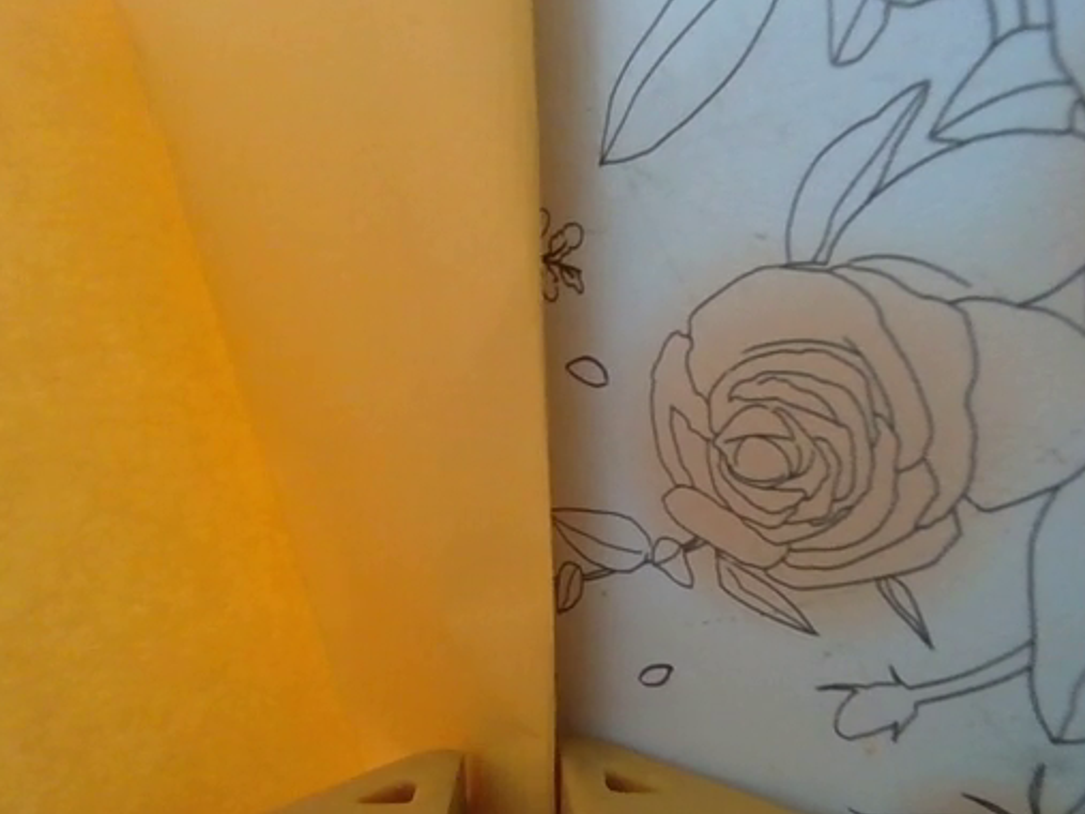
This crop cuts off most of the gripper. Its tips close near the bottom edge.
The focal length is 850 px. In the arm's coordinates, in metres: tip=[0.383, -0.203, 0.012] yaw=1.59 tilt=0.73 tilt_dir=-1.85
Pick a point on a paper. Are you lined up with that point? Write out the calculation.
Paper: at (869, 300)
Going straight down, the gripper lands at: (513, 785)
Gap right in the picture ≈ 0.034 m
Gap up in the picture ≈ 0.052 m
Picture right, in the arm's axes = (cos(yaw), sin(yaw)) = (cos(1.59), sin(1.59)) = (-0.019, 1.000)
Picture up, in the arm's axes = (-sin(yaw), cos(yaw)) = (-1.000, -0.019)
Move = gap right × picture right + gap up × picture up = 0.034 × (-0.019, 1.000) + 0.052 × (-1.000, -0.019) = (-0.053, 0.033) m
Goal = tip + move = (0.383, -0.203) + (-0.053, 0.033) = (0.330, -0.170) m
Distance to move = √((-0.053)² + 0.033²) = 0.062 m
Lined up (within 0.02 m)? 0.062 ≥ 0.02, so no
